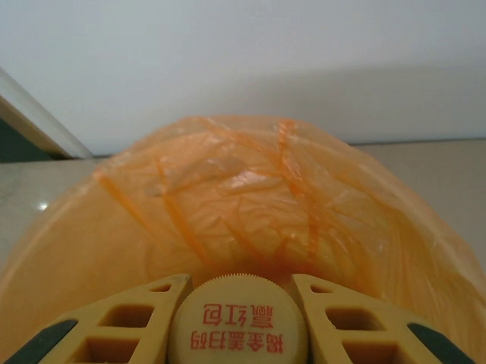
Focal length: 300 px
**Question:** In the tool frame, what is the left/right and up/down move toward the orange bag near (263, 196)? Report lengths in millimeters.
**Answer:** Move 17 mm to the right and 59 mm down.

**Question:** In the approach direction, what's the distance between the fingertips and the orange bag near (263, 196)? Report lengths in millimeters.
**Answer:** Roughly 161 mm.

